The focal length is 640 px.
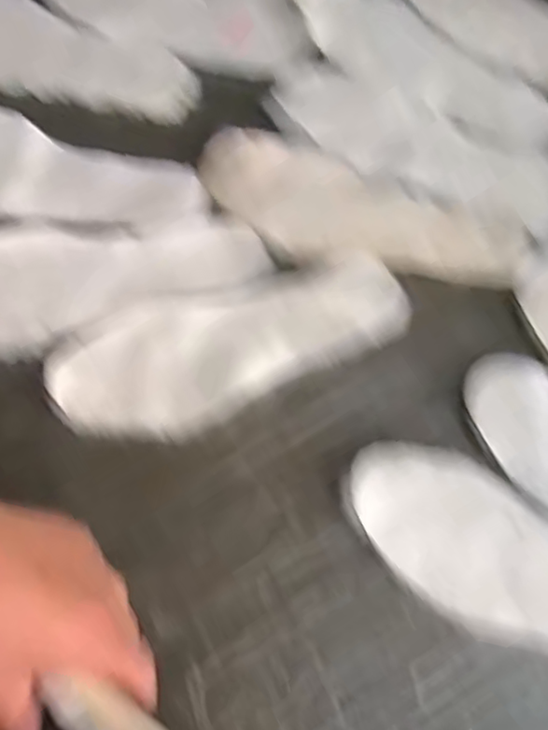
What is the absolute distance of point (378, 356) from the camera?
0.482 m

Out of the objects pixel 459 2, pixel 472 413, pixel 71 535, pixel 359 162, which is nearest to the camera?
pixel 71 535

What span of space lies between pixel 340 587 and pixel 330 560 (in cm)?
1.8

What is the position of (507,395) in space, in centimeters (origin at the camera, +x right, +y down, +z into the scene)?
(16.6, 2.2, 47.2)

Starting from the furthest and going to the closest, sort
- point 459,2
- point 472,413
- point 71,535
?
point 459,2 → point 472,413 → point 71,535

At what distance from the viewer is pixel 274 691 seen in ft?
1.331

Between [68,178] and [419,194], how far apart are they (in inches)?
11.29

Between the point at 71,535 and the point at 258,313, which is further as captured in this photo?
the point at 258,313

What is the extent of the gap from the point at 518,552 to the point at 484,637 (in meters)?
0.058

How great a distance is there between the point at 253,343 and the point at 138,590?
0.186 m

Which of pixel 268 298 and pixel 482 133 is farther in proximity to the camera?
pixel 482 133

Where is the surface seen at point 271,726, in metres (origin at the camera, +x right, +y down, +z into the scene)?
(-0.002, 0.222, 0.398)

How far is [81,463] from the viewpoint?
1.446ft

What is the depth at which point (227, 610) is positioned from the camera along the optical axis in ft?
1.375

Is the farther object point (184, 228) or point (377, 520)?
point (184, 228)

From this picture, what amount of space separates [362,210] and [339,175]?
3.5cm

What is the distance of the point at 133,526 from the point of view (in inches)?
16.87

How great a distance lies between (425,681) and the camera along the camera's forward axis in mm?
412

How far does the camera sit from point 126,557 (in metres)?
0.420

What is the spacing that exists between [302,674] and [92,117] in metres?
0.475

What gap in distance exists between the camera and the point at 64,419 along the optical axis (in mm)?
448

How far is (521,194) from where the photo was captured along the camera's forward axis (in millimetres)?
521

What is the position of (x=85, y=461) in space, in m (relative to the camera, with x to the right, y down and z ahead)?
(-0.131, 0.067, 0.441)
